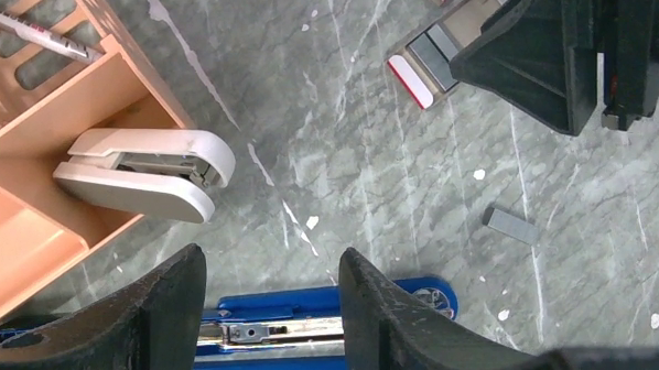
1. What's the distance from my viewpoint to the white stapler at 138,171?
9.6 inches or so.
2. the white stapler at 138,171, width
My estimate is 1.7 inches.
